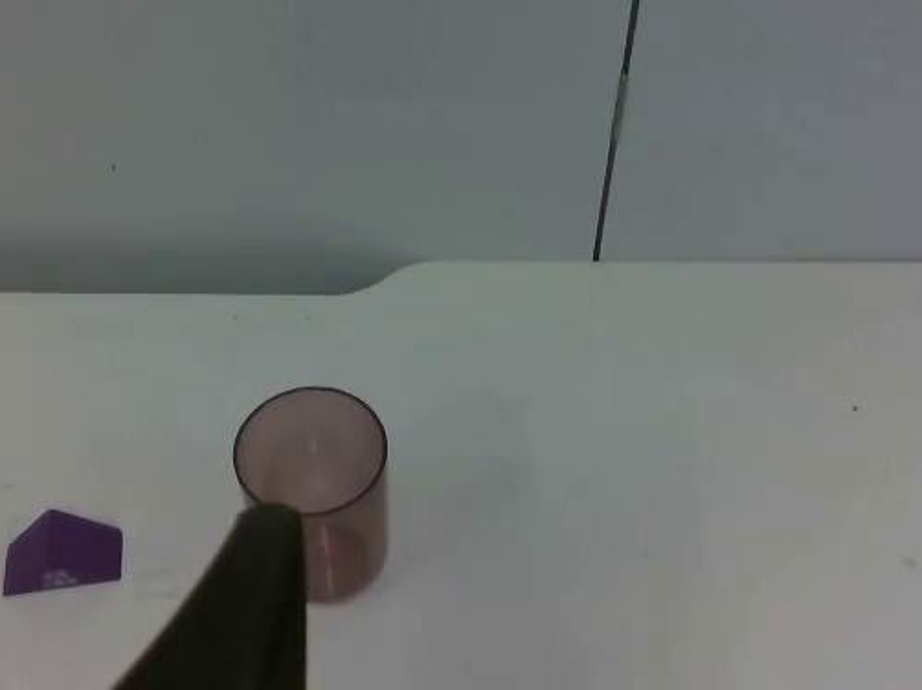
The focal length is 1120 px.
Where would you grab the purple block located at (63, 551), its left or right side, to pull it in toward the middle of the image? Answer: right
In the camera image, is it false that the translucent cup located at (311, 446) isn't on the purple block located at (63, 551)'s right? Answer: yes
